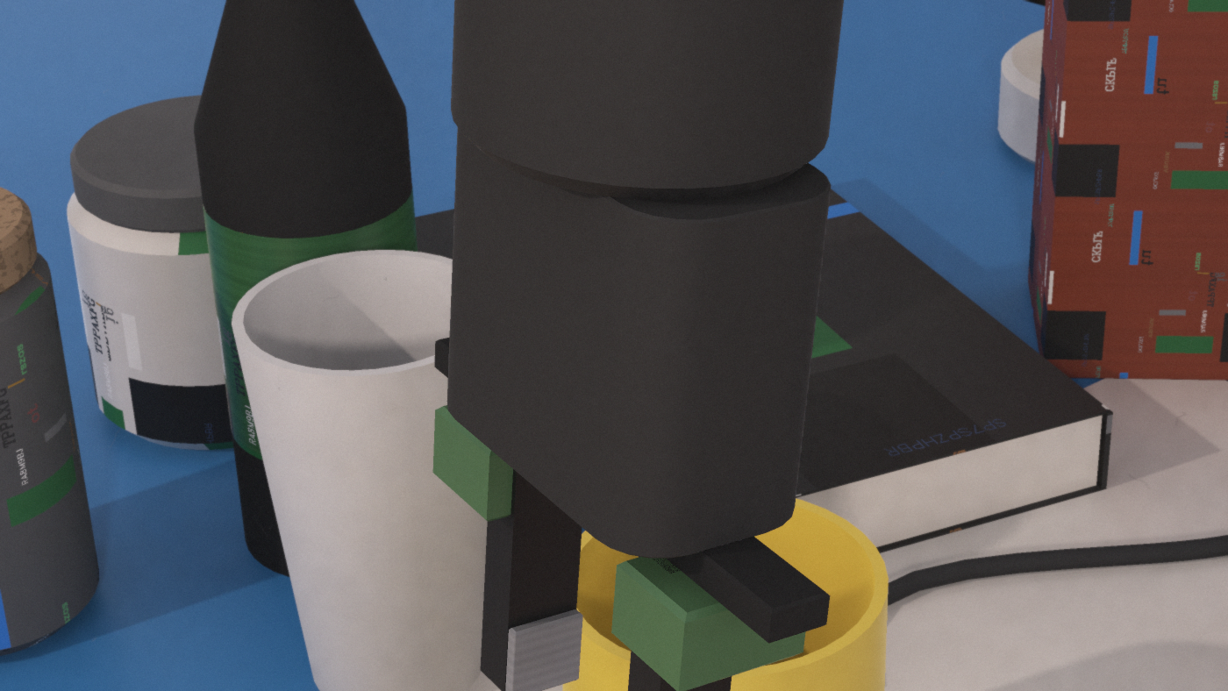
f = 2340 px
<question>Assess if point (105, 556) is at a larger distance from the camera than point (361, 491).</question>
<answer>yep</answer>
<question>Point (531, 167) or point (981, 635): which one is farther away from the camera? Reply in plain English.</question>
<answer>As for point (531, 167) and point (981, 635), the farther away is point (981, 635).</answer>
<question>Kindly provide the distance between the cup seen at (365, 468) and point (361, 491). Report lengths in centimetres. Reply in plain English.</question>
<answer>The direct distance between the cup seen at (365, 468) and point (361, 491) works out to 0.7 centimeters.</answer>
